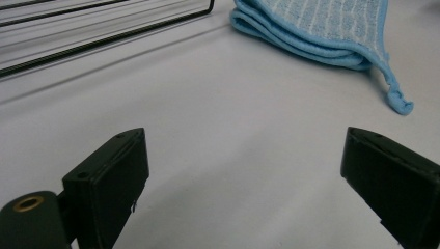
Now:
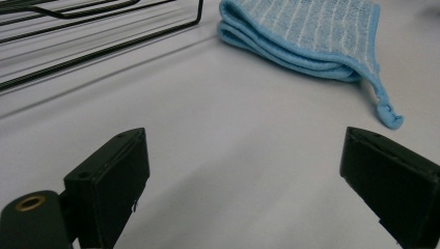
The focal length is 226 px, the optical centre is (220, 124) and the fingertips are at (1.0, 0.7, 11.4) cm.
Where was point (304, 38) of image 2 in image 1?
[315, 27]
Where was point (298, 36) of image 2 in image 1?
[309, 25]
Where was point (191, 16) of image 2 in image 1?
[203, 5]
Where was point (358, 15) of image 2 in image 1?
[366, 6]
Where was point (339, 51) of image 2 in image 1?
[350, 39]
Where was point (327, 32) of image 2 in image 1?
[337, 22]
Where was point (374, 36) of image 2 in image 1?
[382, 27]
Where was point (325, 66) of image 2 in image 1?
[336, 54]
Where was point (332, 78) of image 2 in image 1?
[343, 66]
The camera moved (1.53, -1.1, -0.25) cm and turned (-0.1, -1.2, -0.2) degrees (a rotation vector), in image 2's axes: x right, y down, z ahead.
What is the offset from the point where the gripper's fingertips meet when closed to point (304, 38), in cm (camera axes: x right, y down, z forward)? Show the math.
In image 1: (315, 27)
Lens distortion: small
Without the rotation = (315, 27) rotated by (0.1, 1.2, 0.2) degrees = (321, 26)
Disparity in x = 321 − 304 = 17 px
Pixels from centre = 321 − 220 = 101 px
Depth = (focal length × move right − pixels from centre × move ahead) / disparity = (226 × 1.53 − 101 × (-0.25)) / 17 = (345.78 − (-25.25)) / 17 = 371.03 / 17 = 21.8 cm
Right of the camera = (x − centre x) × depth / focal length = (304 − 220) × 21.8 / 226 = 8.1 cm
Down from the camera = (y − centre y) × depth / focal length = (38 − 124) × 21.8 / 226 = -8.3 cm
Offset = (right, down, depth) − fingertips = (8.1, -8.3, 21.8) − (1.0, 0.7, 11.4) = (7.1, -9.0, 10.4) cm
Between the fingers? no
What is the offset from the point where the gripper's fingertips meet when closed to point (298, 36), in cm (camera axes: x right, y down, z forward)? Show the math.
In image 1: (309, 25)
Lens distortion: small
Without the rotation = (309, 25) rotated by (0.1, 1.2, 0.2) degrees = (315, 24)
Disparity in x = 315 − 298 = 17 px
Pixels from centre = 315 − 220 = 95 px
Depth = (focal length × move right − pixels from centre × move ahead) / disparity = (226 × 1.53 − 95 × (-0.25)) / 17 = (345.78 − (-23.75)) / 17 = 369.53 / 17 = 21.7 cm
Right of the camera = (x − centre x) × depth / focal length = (298 − 220) × 21.7 / 226 = 7.5 cm
Down from the camera = (y − centre y) × depth / focal length = (36 − 124) × 21.7 / 226 = -8.4 cm
Offset = (right, down, depth) − fingertips = (7.5, -8.4, 21.7) − (1.0, 0.7, 11.4) = (6.5, -9.1, 10.3) cm
Between the fingers? no
